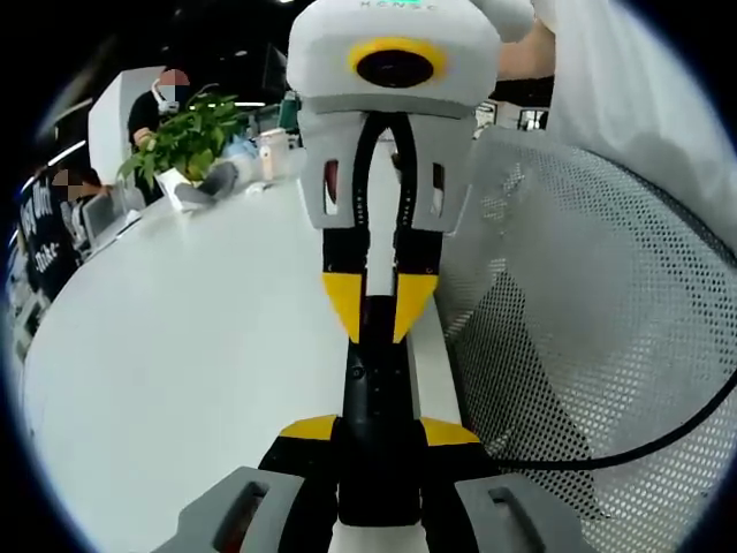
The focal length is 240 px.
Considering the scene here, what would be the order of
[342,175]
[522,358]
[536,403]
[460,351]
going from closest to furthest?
1. [342,175]
2. [536,403]
3. [522,358]
4. [460,351]

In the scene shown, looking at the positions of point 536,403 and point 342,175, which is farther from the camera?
point 536,403

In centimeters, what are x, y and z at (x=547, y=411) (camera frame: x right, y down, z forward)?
(10.6, 7.2, 11.8)

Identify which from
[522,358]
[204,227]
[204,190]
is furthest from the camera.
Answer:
[204,190]

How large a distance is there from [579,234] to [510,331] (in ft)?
0.293

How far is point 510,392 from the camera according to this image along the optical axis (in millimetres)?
143

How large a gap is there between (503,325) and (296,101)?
6.280ft

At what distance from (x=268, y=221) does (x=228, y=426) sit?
0.311 metres

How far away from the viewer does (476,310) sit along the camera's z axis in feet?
0.650

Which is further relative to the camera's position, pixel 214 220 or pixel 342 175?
pixel 214 220

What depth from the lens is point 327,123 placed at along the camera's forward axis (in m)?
0.091

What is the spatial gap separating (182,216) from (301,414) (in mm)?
608

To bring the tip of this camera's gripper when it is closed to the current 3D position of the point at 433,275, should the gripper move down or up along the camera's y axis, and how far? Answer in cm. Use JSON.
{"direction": "up", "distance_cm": 6.2}

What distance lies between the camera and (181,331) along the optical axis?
0.171 meters

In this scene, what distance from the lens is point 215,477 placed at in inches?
3.48

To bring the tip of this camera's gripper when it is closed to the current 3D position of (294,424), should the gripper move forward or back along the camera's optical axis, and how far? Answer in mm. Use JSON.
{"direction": "back", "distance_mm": 37}

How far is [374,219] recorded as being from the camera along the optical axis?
0.334m

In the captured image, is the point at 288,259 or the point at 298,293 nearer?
the point at 298,293

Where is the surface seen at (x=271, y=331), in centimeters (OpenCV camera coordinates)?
(-8.8, 2.6, 17.8)

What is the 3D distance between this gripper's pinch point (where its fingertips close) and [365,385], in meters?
0.009

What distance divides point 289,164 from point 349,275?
1.878 ft

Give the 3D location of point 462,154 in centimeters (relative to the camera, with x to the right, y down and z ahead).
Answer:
(3.9, -7.1, 10.1)

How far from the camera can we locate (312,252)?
0.265 m

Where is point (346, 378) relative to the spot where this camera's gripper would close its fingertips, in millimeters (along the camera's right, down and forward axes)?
(-19, -4, 12)

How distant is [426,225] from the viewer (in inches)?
4.51

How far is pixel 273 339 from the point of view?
17.1cm

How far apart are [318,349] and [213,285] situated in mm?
159
